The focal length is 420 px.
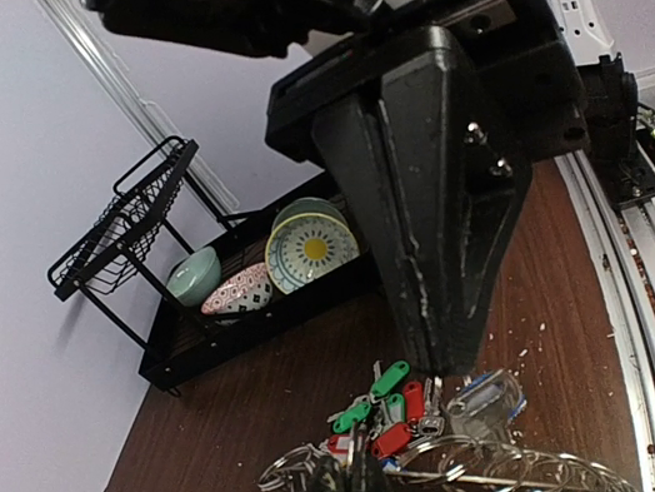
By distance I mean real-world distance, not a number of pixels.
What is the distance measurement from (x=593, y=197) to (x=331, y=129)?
44.9 cm

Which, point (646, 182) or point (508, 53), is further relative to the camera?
point (646, 182)

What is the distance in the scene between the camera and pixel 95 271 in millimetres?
469

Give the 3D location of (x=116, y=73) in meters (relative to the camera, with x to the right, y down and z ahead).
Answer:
(-0.447, -0.365, 0.765)

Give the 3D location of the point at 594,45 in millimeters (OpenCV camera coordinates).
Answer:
(274, -210, 342)

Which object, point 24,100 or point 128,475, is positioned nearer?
point 128,475

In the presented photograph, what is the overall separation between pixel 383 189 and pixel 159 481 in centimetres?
56.3

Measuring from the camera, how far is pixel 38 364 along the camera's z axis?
0.522 metres

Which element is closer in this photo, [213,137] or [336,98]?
[336,98]

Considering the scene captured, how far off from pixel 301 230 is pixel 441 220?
0.473 m

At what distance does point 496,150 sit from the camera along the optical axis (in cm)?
11.3

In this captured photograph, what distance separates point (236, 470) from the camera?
0.438 metres

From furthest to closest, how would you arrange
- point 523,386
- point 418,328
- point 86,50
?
point 86,50
point 523,386
point 418,328

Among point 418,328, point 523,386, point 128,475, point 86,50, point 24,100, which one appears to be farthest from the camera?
point 86,50

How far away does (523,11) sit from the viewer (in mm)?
94

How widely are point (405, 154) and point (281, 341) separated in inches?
19.47

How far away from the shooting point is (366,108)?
4.40 inches

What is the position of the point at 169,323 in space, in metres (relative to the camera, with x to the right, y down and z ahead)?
(-0.275, 0.133, 0.688)

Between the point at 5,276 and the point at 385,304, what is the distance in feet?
1.862

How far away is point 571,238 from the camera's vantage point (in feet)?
1.357

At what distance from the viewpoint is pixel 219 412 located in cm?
52.6

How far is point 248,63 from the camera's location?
28.22 inches

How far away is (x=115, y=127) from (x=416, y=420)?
782 millimetres
